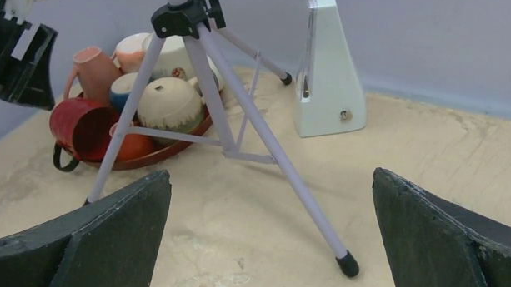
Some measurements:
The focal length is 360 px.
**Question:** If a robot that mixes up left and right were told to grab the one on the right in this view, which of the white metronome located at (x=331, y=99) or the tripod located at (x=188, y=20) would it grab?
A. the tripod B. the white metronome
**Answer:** A

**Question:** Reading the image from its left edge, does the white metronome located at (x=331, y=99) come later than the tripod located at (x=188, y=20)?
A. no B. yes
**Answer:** B

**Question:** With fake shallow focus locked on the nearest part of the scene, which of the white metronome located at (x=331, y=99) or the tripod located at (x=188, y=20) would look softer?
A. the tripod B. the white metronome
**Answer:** B

